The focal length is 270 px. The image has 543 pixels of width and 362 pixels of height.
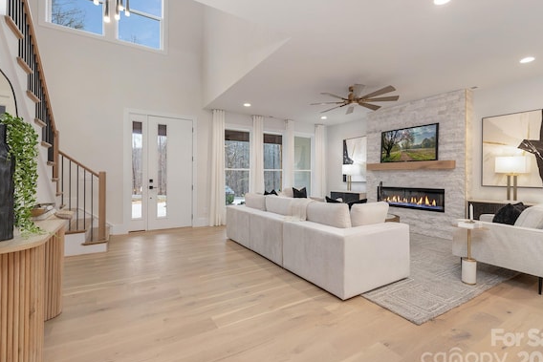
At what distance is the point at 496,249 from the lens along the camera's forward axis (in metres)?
2.79

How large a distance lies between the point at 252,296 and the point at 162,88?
530cm

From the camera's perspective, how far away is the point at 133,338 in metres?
1.99

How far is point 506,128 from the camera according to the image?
171 inches

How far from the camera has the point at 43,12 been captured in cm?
518

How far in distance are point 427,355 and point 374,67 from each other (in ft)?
11.9

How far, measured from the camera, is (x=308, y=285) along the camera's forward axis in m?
2.88

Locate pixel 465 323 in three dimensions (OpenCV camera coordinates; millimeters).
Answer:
(1561, 1147, 2060)

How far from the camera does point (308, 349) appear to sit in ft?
5.95

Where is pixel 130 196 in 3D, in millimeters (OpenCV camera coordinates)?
(-2982, 326, 5794)

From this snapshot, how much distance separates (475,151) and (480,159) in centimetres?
19

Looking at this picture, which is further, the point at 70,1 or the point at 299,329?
the point at 70,1

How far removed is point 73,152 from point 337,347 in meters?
5.84

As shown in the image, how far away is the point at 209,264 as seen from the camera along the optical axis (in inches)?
143

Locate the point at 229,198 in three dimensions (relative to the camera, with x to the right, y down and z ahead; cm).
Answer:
(-108, 46, 706)

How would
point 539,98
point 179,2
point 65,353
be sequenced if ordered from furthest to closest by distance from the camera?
point 179,2 → point 539,98 → point 65,353

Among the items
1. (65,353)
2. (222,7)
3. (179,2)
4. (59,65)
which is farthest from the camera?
(179,2)

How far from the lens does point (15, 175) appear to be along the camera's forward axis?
1564 mm

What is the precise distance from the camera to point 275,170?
7.67 meters

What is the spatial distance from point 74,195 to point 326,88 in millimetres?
5200

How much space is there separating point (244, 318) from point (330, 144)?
273 inches

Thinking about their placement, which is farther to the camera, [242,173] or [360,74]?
[242,173]

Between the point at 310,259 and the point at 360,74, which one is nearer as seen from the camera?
the point at 310,259
